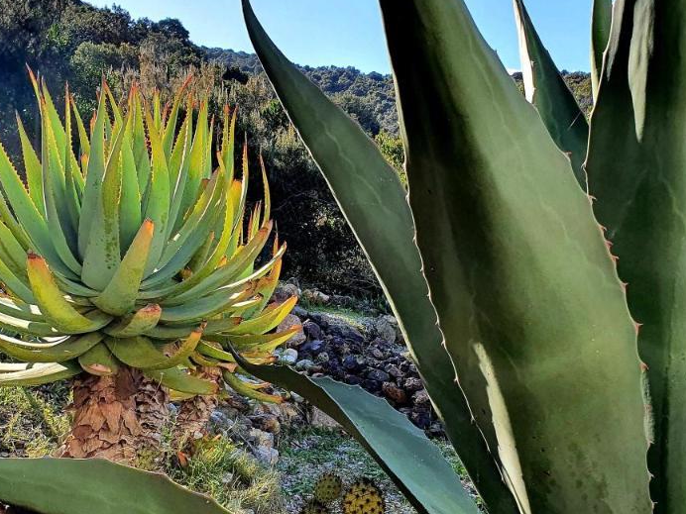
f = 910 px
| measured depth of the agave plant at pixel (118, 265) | 7.6 feet |
